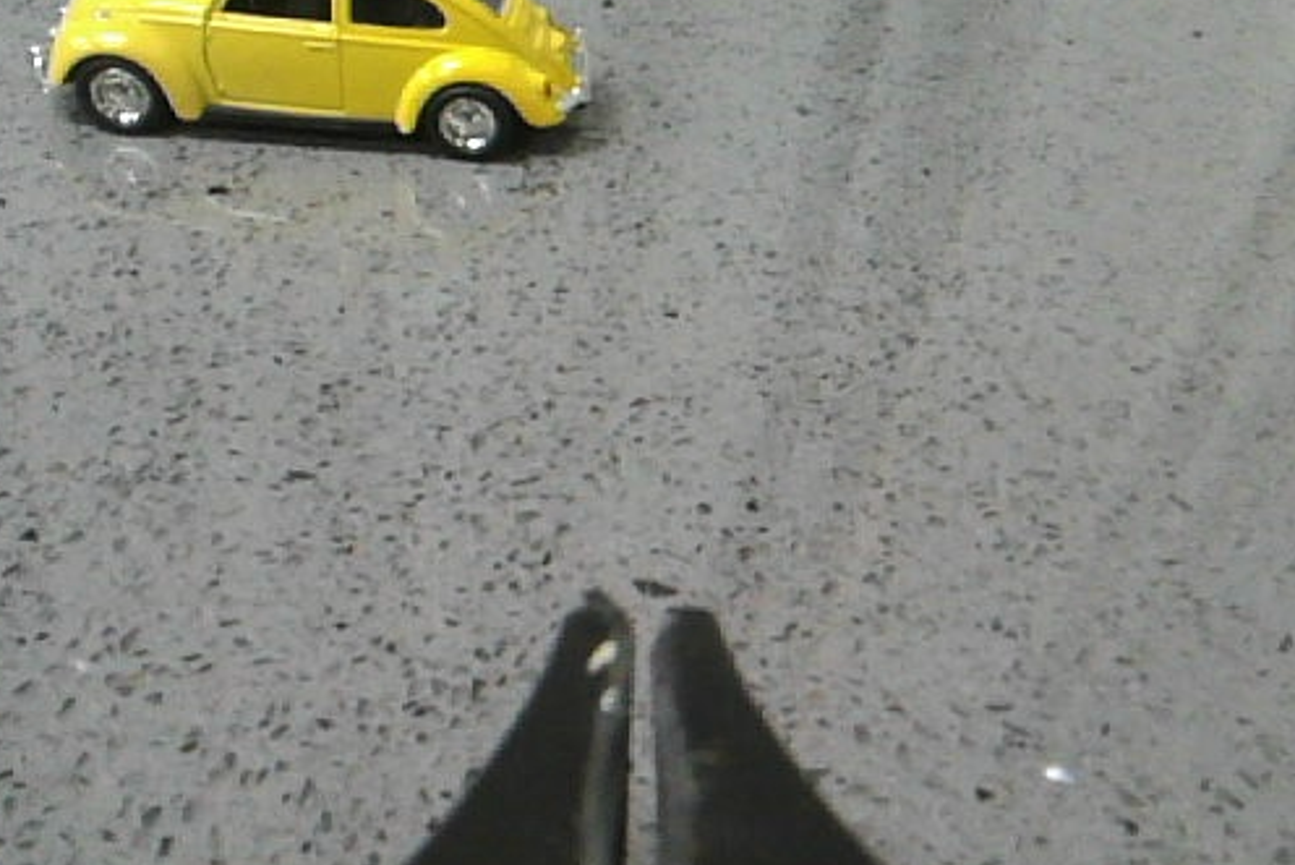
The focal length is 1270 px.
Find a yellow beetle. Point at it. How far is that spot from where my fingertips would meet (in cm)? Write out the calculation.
Where the fingertips would meet: pixel (646, 696), depth: about 11.7 cm
Yellow beetle: pixel (353, 9), depth: about 25.2 cm
Ahead = object depth - fingertip depth = 25.2 - 11.7 = 13.5 cm
Right of the fingertips: about -5.7 cm
Down from the fingertips: about -9.9 cm
Distance = sqrt(ahead^2 + right^2 + down^2) = sqrt(13.5^2 + (-5.7)^2 + (-9.9)^2) = 17.7 cm
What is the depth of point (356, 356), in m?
0.216
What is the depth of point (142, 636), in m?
0.167
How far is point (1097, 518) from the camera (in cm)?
20.5
